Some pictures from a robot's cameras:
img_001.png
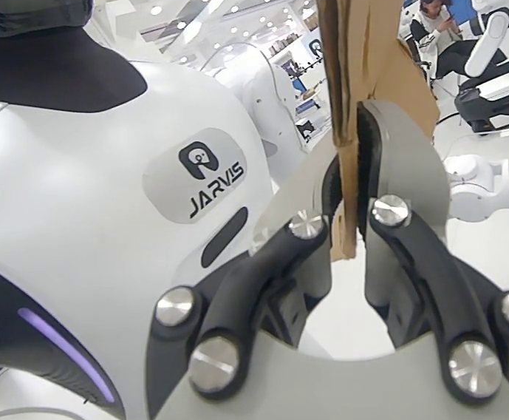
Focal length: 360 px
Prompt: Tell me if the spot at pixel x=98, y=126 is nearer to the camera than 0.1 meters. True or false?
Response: False

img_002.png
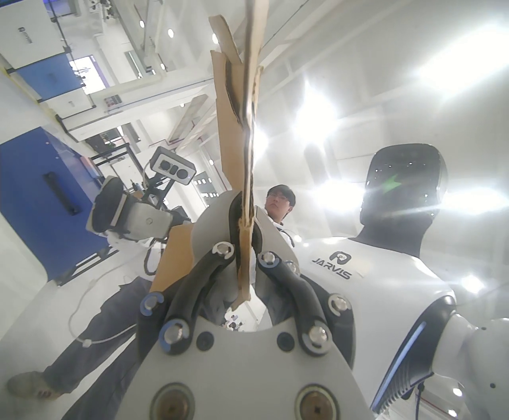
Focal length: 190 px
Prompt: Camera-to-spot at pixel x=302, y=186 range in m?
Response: 5.6 meters

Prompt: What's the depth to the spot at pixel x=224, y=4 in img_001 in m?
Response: 5.6 meters

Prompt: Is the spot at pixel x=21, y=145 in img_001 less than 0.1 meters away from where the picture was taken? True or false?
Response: False

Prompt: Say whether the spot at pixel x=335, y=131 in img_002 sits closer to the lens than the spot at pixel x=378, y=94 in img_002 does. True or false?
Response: False

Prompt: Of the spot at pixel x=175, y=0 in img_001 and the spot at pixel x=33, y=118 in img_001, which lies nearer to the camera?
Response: The spot at pixel x=33, y=118 in img_001

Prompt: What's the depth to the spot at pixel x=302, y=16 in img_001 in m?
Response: 5.8 meters

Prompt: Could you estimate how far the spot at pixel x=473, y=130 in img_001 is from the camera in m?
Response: 2.4 meters

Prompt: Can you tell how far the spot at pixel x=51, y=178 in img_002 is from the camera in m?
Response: 0.5 meters

